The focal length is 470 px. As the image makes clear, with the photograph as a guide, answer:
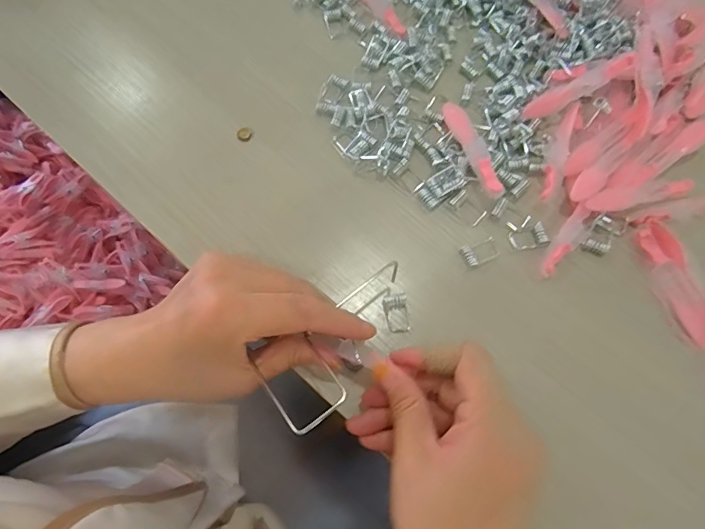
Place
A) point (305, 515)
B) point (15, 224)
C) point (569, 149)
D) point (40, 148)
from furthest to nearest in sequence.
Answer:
point (40, 148)
point (15, 224)
point (305, 515)
point (569, 149)

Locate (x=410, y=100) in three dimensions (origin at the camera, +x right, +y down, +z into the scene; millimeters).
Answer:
(41, -118, 340)

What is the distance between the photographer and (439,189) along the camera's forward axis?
314 millimetres

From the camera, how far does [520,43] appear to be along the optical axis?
1.163ft

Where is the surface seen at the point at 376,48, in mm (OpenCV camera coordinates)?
(17, -160, 348)

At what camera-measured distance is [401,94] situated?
1.113 feet

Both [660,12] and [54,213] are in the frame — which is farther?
[54,213]

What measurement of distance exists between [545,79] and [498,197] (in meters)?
0.100

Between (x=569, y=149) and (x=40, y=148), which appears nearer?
(x=569, y=149)

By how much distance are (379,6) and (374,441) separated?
315mm

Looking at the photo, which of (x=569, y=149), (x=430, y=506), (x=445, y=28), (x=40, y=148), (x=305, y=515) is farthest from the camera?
(x=40, y=148)

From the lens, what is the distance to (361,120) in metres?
0.331

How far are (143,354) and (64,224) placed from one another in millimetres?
579

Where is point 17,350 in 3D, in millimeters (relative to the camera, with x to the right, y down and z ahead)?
(-194, 50, 259)

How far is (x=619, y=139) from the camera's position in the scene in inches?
12.89

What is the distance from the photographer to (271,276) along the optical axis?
24.8 cm

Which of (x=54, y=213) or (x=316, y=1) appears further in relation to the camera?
(x=54, y=213)

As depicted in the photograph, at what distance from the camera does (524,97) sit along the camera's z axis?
1.099 feet

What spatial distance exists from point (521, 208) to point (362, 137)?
0.385ft

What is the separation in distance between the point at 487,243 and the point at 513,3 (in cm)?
19.5

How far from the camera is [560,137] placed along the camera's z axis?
32.0cm

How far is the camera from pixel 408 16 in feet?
1.184

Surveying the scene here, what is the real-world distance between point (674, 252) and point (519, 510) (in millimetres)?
202
